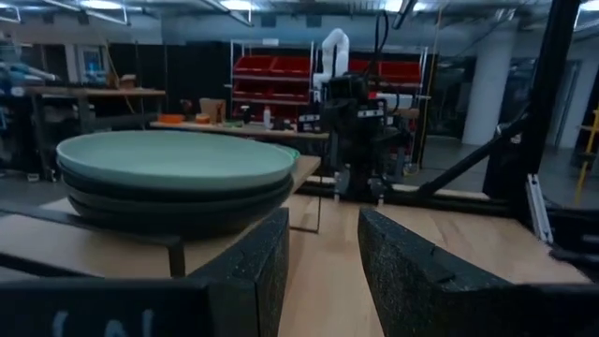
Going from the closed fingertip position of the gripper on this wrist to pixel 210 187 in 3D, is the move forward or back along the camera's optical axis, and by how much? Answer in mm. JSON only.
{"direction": "forward", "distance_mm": 98}

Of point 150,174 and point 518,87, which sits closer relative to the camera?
point 150,174

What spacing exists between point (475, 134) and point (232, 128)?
12.683 ft

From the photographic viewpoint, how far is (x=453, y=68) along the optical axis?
466.3 centimetres

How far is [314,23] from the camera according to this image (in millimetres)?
4697

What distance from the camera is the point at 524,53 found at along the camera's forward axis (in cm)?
454.9

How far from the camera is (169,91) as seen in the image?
446.9 cm

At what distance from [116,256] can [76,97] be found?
13.769ft

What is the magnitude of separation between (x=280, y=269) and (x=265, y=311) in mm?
18

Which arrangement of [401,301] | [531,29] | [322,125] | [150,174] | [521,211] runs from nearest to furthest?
[401,301], [150,174], [322,125], [521,211], [531,29]

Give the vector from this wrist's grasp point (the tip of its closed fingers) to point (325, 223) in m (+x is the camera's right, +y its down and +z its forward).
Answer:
(0.038, 0.088, 0.518)

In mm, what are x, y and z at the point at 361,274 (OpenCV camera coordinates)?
(90, 156, 456)

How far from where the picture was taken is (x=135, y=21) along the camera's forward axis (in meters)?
4.747

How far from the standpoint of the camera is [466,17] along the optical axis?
14.795 ft

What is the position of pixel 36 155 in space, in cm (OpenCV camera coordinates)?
(-310.5, -18.1, 351.4)

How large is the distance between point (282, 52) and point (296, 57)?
0.212 meters

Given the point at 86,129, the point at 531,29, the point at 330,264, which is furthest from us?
the point at 531,29

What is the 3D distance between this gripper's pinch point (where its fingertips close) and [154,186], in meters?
0.138

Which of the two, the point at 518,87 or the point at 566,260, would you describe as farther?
the point at 518,87

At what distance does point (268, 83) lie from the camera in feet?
12.691

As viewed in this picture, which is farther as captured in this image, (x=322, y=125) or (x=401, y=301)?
(x=322, y=125)

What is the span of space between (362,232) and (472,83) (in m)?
5.461

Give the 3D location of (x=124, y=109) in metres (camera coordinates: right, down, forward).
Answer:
(-2.269, -0.795, 3.839)

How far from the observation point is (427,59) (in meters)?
3.994

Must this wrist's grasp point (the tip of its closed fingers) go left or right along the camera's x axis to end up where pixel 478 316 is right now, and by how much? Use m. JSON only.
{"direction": "right", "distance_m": 0.018}

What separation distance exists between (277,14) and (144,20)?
83.02 inches

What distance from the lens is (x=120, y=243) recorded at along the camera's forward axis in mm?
221
